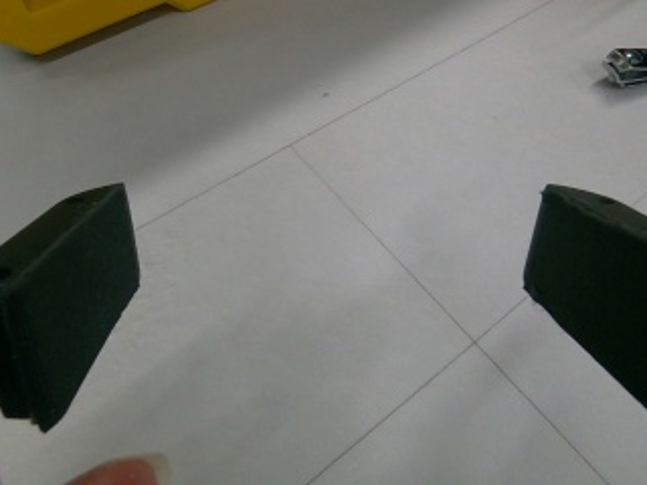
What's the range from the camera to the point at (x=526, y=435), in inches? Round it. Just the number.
5
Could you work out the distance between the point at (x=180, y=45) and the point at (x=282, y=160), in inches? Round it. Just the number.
3
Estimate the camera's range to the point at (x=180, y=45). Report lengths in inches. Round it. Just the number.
7
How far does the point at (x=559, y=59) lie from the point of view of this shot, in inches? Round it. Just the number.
8
